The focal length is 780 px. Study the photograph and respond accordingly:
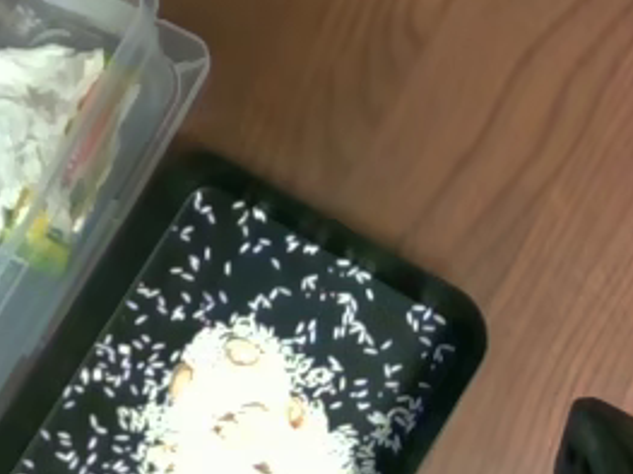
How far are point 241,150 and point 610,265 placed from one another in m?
0.200

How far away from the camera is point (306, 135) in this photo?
45.7 centimetres

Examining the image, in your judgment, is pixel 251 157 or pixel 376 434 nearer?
pixel 376 434

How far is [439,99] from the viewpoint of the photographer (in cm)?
45.6

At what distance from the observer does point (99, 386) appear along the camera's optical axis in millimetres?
429

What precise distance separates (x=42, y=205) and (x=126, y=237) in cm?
6.4

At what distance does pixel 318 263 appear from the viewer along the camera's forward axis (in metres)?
0.437

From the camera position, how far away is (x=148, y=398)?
0.426 meters

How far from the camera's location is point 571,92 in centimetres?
45.2

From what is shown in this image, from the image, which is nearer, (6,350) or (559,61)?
(6,350)

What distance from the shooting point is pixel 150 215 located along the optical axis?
447 millimetres

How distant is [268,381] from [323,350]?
0.034m

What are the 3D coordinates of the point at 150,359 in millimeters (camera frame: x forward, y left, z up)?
(431, 93, -69)

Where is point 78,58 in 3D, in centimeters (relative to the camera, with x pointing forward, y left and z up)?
(43.8, 13.9, 10.4)

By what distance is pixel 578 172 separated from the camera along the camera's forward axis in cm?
44.2

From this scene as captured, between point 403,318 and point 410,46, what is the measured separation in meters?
0.157

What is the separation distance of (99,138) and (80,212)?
0.147 ft

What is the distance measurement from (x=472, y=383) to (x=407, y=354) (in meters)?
0.034

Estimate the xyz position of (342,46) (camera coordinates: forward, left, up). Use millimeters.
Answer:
(467, -14, 112)

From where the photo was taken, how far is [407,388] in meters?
0.421

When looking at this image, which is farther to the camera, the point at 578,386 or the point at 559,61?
the point at 559,61
